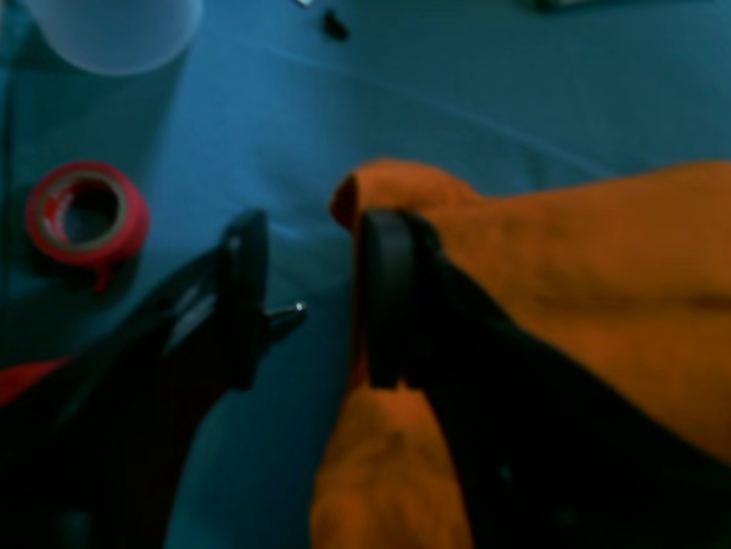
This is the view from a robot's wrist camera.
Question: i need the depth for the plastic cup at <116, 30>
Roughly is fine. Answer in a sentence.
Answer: Seen from the camera, the plastic cup at <116, 30> lies at a depth of 0.18 m.

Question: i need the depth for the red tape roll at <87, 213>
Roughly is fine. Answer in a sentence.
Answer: Seen from the camera, the red tape roll at <87, 213> lies at a depth of 0.18 m.

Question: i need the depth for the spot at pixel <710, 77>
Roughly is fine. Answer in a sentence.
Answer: Seen from the camera, the spot at pixel <710, 77> lies at a depth of 0.24 m.

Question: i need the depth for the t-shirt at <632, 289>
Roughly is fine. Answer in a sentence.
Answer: Seen from the camera, the t-shirt at <632, 289> lies at a depth of 0.19 m.

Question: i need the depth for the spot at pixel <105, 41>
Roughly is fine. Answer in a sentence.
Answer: Seen from the camera, the spot at pixel <105, 41> lies at a depth of 0.19 m.

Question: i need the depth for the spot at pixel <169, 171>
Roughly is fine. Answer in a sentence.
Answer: Seen from the camera, the spot at pixel <169, 171> lies at a depth of 0.19 m.

